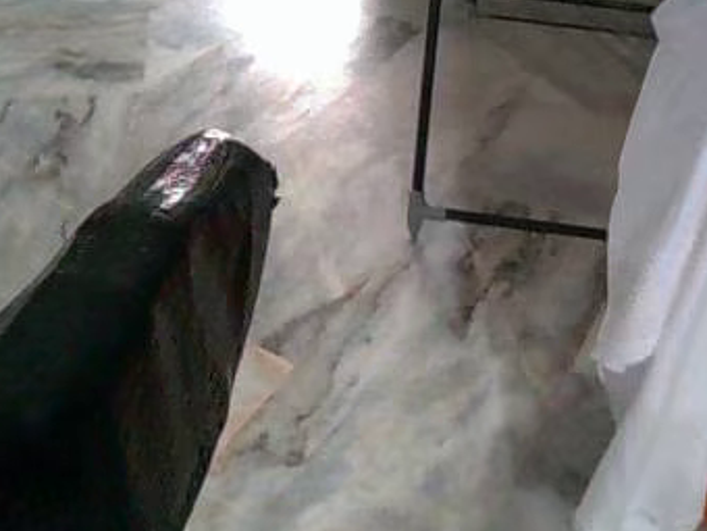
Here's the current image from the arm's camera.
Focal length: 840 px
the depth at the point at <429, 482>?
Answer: roughly 942 millimeters
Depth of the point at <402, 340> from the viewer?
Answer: roughly 1078 millimeters
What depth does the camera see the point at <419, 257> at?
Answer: roughly 1182 millimeters
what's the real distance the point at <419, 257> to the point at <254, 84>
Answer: roughly 515 millimeters
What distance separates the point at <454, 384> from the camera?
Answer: roughly 1029 millimeters
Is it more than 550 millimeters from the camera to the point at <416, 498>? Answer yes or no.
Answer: yes
